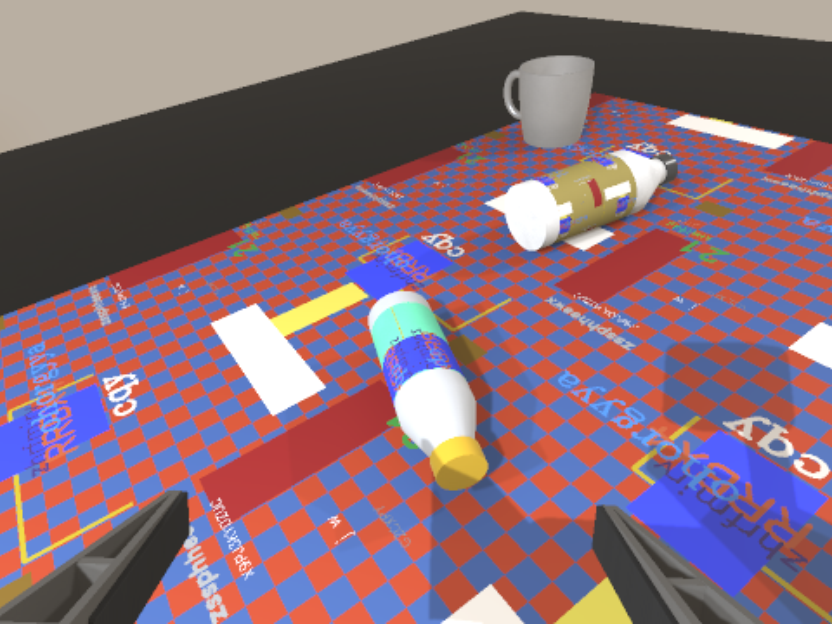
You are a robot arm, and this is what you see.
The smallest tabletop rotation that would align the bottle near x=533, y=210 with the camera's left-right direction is 27 degrees.
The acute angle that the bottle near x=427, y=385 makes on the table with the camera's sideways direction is 75 degrees.
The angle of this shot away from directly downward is 52 degrees.
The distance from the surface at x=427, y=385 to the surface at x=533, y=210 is 234 mm.
